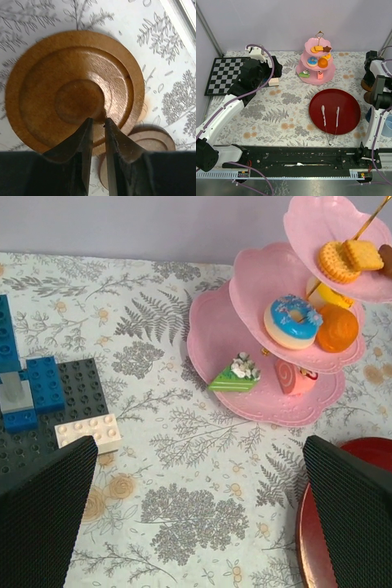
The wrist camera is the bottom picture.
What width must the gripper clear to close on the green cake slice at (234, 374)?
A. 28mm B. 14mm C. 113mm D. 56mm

D

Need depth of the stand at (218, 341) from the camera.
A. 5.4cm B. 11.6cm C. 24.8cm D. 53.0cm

D

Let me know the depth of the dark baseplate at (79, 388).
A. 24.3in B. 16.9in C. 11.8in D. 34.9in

B

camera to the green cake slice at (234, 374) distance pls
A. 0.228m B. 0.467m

B

